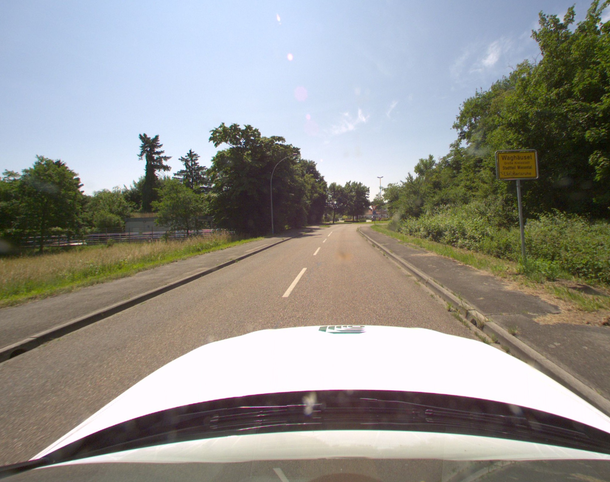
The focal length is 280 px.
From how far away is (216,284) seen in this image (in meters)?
7.48

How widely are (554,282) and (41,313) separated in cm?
932

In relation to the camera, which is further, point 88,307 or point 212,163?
point 212,163

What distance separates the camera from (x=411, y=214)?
31616mm

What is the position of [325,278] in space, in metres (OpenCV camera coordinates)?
(0.56, 0.92, 7.18)

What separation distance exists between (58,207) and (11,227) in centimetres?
565

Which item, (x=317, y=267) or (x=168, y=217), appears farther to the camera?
(x=168, y=217)

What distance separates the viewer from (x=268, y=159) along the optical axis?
28296 mm

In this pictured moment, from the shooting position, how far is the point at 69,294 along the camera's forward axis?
669cm

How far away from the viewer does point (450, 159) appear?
119ft

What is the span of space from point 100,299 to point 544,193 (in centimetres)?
2336

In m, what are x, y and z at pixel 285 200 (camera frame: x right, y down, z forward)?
(-2.66, -5.84, 40.72)

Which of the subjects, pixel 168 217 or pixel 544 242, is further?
pixel 168 217

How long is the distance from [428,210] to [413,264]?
2181 centimetres

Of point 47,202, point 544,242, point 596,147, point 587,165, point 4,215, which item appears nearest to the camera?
point 544,242

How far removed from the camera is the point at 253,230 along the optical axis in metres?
30.6

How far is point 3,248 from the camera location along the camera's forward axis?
36.8 metres

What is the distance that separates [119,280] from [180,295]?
2.72m

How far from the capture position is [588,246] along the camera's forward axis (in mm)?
7343

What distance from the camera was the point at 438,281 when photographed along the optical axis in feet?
19.2

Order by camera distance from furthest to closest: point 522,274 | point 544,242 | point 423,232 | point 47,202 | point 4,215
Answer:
point 4,215 > point 47,202 > point 423,232 > point 544,242 > point 522,274

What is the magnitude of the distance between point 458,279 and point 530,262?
5392 millimetres

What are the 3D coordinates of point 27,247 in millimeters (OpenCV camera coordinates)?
(-31484, 519, 36706)
